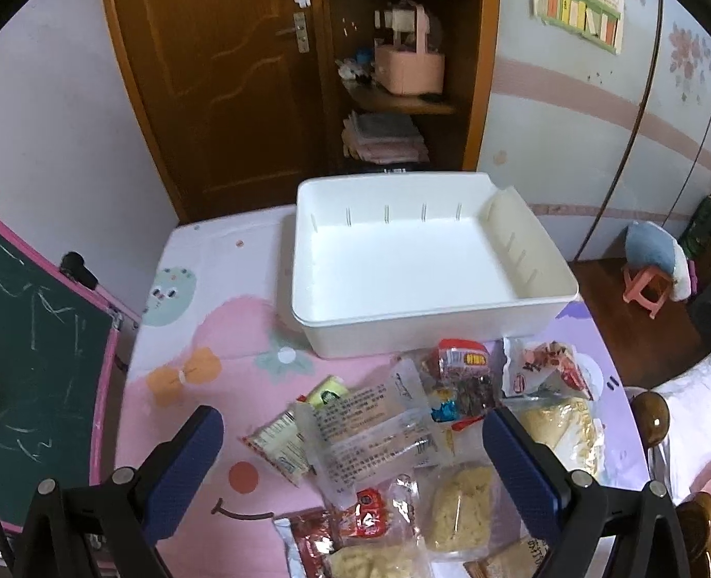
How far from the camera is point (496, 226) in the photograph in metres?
0.471

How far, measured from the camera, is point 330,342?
310 mm

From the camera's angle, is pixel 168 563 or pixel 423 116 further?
pixel 423 116

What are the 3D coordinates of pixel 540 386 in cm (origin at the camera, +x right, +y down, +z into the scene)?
(18.6, 9.3, 26.9)

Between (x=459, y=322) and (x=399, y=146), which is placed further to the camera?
(x=399, y=146)

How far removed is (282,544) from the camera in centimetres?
22.0

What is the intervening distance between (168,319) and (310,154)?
1269 mm

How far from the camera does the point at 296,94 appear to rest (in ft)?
3.946

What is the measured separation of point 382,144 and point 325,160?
47.0cm

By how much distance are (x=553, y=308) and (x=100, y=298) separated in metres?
0.800

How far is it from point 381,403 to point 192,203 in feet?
5.394

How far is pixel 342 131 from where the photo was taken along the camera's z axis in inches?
53.29

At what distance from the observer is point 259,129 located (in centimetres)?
129.7

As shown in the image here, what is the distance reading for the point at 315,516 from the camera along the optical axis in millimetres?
233

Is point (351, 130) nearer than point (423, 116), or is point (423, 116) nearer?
point (423, 116)

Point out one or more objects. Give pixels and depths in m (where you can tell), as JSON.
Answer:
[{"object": "wooden door", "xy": [228, 74], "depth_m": 1.059}, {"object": "clear-wrapped cake", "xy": [367, 435]}, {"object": "white plastic bin", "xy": [434, 275], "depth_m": 0.427}, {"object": "green chalkboard", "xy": [1, 363]}, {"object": "red sachet", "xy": [310, 544], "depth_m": 0.212}, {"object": "pink basket", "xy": [408, 69], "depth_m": 0.780}]

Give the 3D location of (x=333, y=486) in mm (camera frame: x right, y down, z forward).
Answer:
(-18, 161, 224)

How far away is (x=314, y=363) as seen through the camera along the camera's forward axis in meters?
0.347
